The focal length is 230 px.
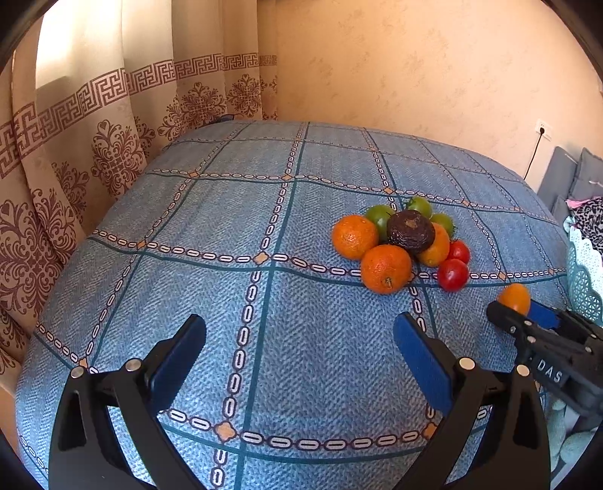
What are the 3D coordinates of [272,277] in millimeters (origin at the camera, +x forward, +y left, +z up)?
(173, 19, -21)

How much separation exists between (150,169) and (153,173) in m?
0.022

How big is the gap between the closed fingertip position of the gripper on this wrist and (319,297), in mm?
39

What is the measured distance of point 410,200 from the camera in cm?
22.5

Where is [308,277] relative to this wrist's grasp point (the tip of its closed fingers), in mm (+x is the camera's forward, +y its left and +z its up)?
(46, -8, 13)

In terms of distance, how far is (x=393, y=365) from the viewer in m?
0.132

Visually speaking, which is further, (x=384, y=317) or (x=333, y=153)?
(x=333, y=153)

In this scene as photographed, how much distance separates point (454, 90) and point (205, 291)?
1.247 m

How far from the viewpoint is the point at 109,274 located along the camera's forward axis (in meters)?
0.164

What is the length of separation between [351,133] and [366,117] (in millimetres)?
676

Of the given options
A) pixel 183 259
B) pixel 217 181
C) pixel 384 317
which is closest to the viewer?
pixel 384 317

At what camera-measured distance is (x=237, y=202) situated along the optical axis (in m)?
0.242

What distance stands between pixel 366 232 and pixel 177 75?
1.872 ft

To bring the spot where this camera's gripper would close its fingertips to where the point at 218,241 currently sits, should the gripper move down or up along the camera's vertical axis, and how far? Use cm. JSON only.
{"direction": "up", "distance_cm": 4.2}

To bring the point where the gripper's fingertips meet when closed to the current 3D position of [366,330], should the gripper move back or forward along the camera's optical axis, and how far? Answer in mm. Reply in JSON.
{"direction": "forward", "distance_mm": 21}

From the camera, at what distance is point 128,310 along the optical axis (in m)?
0.144

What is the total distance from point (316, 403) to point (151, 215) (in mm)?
247

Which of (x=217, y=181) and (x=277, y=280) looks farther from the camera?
(x=217, y=181)

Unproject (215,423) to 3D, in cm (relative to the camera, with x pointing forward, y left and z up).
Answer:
(10.1, 4.9, -10.2)

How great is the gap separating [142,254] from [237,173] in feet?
0.514

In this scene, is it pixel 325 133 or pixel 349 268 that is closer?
pixel 349 268

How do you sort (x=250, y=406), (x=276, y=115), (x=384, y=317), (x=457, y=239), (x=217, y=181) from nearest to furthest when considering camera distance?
1. (x=250, y=406)
2. (x=384, y=317)
3. (x=457, y=239)
4. (x=217, y=181)
5. (x=276, y=115)

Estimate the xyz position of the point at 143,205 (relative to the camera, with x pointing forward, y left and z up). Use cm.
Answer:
(23.3, 19.0, 5.3)

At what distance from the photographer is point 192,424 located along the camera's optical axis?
0.323 ft

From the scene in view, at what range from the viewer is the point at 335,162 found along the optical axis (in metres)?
0.308

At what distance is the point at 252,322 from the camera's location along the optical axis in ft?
0.488

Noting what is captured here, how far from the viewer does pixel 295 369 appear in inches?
5.09
